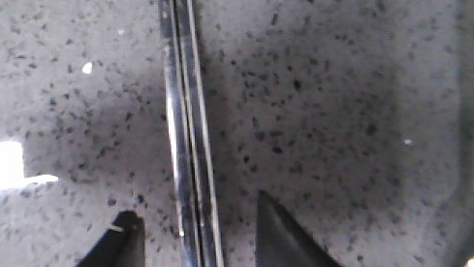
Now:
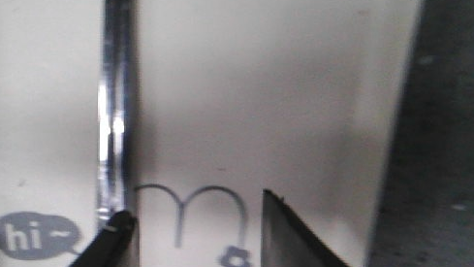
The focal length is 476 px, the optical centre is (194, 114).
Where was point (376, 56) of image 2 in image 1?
out of view
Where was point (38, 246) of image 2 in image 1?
out of view
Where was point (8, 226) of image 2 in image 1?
out of view
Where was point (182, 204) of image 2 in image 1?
out of view
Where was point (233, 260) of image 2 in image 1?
out of view
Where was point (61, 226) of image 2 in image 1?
out of view
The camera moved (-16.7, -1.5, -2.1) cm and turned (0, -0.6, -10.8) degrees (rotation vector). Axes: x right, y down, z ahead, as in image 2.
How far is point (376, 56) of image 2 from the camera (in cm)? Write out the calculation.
Same point in image 1: out of view, so can't triangulate
Estimated depth ≈ 15.2 cm
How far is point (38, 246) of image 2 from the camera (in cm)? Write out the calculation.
Same point in image 1: out of view, so can't triangulate
Estimated depth ≈ 16.7 cm
